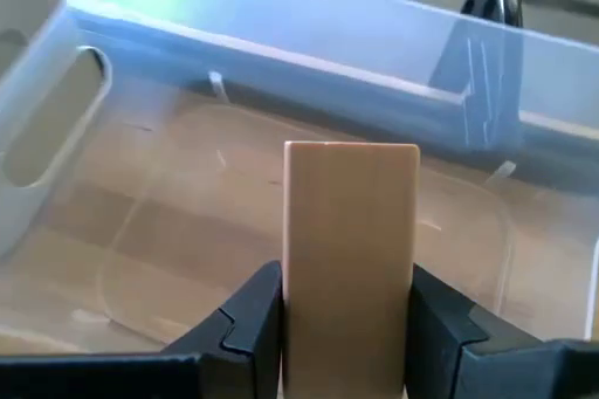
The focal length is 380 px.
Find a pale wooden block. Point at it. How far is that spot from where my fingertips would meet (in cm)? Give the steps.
Where the fingertips would meet: at (335, 276), depth ≈ 10.9 cm
Pale wooden block: at (350, 180), depth ≈ 8.5 cm
Forward = object depth − fingertip depth = 8.5 − 10.9 = -2.4 cm
Right of the fingertips ≈ 0.1 cm
Down from the fingertips ≈ -2.5 cm
Straight-line distance = √(forward² + right² + down²) = √((-2.4)² + 0.1² + (-2.5)²) = 3.5 cm
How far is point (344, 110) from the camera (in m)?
0.192
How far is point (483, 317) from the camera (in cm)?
7.1
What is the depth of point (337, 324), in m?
0.086
